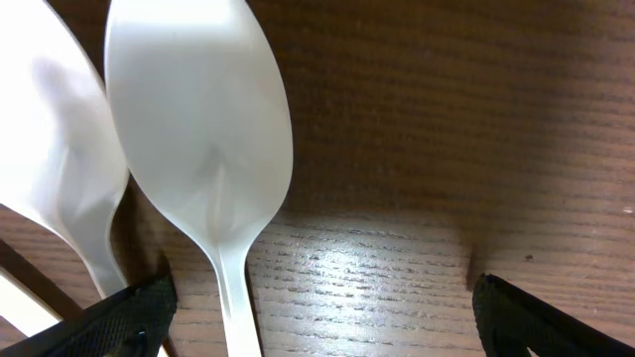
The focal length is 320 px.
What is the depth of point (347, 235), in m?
0.092
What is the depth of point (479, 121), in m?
0.082
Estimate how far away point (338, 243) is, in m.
0.093
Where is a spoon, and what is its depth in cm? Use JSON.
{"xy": [194, 85], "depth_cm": 6.9}
